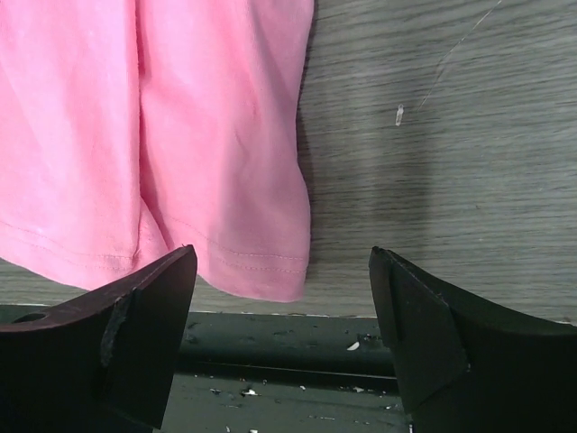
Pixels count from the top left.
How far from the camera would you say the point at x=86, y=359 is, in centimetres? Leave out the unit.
7.1
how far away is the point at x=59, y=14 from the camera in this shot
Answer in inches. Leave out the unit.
6.4
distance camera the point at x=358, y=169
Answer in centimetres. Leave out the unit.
15.9
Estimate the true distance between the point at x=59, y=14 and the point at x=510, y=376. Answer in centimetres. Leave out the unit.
21.5
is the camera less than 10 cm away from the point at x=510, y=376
yep
